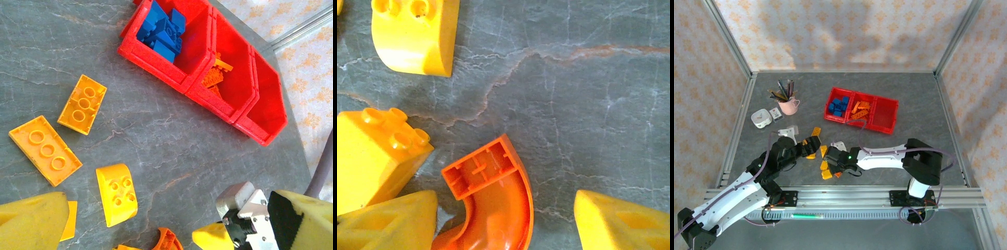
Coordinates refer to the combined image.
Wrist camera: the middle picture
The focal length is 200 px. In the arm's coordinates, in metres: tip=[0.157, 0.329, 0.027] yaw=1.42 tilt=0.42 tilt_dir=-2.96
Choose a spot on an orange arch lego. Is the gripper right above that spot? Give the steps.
Orange arch lego: pixel (493, 200)
Going straight down, the gripper lands at: (508, 194)
Gap right in the picture ~ -0.007 m
Gap up in the picture ~ -0.005 m
Picture right, in the arm's axes = (cos(yaw), sin(yaw)) = (cos(1.42), sin(1.42)) = (0.150, 0.989)
Picture up, in the arm's axes = (-sin(yaw), cos(yaw)) = (-0.989, 0.150)
Move = gap right * picture right + gap up * picture up = -0.007 * (0.150, 0.989) + (-0.005) * (-0.989, 0.150) = (0.004, -0.008) m
Target = tip + move = (0.157, 0.329) + (0.004, -0.008) = (0.161, 0.321) m
Distance to move = sqrt(0.004**2 + (-0.008)**2) = 0.009 m
Lined up (within 0.02 m)? 0.009 < 0.02, so yes
